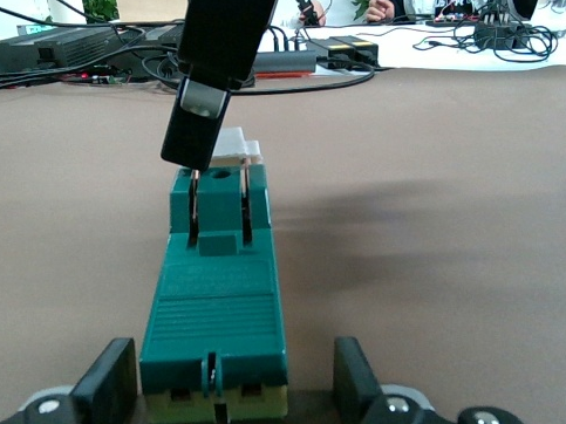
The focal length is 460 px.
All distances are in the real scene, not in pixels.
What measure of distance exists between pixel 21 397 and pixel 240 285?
0.281 feet

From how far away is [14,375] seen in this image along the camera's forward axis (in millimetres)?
165

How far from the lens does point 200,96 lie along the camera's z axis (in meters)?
0.18

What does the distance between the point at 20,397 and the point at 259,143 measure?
27.0 cm

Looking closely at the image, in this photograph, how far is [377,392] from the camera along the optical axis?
121 mm

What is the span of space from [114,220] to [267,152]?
140 millimetres

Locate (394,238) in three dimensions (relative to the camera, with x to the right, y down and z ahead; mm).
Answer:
(59, 14, 243)

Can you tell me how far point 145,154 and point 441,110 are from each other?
0.948 feet

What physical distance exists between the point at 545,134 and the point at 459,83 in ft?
0.64

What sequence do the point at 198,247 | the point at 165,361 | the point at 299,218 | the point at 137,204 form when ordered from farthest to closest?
the point at 137,204 > the point at 299,218 > the point at 198,247 > the point at 165,361

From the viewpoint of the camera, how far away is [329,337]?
0.18 meters

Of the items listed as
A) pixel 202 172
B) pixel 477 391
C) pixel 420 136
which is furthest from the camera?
pixel 420 136

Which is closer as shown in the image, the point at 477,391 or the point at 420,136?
the point at 477,391

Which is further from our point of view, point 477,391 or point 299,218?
point 299,218

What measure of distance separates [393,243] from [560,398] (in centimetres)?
10.5

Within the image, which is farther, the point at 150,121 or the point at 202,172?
the point at 150,121

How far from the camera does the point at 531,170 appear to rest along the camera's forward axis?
1.039 ft

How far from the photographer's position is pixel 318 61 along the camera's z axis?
0.69 metres

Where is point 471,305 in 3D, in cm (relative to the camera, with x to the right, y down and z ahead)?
(8.0, 3.9, 19.4)

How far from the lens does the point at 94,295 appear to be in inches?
8.11

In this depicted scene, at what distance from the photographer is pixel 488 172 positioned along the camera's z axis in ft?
1.04

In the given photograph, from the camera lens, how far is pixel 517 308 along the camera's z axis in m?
0.19

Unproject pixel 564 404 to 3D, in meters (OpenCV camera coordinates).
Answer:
(0.091, 0.063, 0.149)
